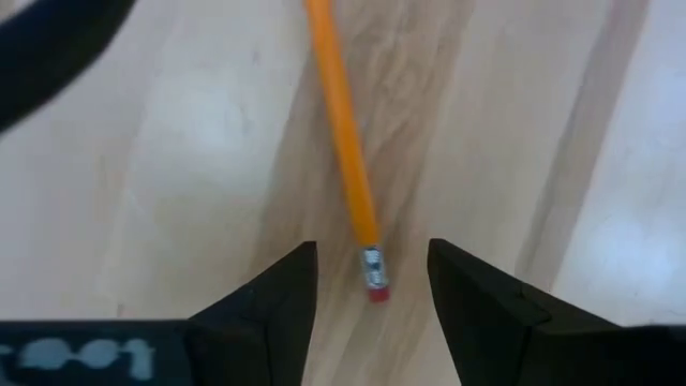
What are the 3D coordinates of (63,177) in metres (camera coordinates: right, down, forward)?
(-0.091, -0.006, 0.111)

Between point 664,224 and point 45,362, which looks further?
point 664,224

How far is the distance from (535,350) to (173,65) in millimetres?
122

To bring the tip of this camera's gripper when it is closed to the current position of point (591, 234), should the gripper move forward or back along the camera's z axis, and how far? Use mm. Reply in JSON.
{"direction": "forward", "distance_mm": 20}

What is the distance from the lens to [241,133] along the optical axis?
0.12m

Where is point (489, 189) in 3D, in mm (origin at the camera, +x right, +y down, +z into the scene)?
(52, -2, 124)

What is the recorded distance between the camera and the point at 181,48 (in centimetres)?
11.1

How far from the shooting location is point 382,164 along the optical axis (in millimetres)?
120

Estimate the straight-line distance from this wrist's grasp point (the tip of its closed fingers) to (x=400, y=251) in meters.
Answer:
0.02

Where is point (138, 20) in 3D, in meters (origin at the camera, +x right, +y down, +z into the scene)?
(-0.065, -0.055, 0.109)

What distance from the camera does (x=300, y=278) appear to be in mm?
79

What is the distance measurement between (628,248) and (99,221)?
0.625 ft

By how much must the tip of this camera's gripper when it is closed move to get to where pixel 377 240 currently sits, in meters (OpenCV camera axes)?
(0.001, -0.004, 0.004)

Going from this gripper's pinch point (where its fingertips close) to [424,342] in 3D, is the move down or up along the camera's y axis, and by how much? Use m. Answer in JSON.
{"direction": "down", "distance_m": 0.035}

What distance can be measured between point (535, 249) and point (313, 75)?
10.1 centimetres

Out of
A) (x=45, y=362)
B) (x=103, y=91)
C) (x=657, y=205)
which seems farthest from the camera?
(x=657, y=205)

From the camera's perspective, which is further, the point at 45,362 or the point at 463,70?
the point at 463,70

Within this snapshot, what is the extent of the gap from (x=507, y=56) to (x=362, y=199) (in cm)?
7.2

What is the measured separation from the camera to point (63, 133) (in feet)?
0.36

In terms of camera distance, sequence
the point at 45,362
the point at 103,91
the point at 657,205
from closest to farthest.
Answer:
1. the point at 45,362
2. the point at 103,91
3. the point at 657,205

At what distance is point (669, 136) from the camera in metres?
0.13

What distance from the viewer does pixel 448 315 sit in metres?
0.09

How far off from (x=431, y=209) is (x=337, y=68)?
5.7 centimetres

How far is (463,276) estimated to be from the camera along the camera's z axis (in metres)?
0.08

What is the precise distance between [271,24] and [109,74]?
0.177ft

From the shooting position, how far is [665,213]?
0.13 metres
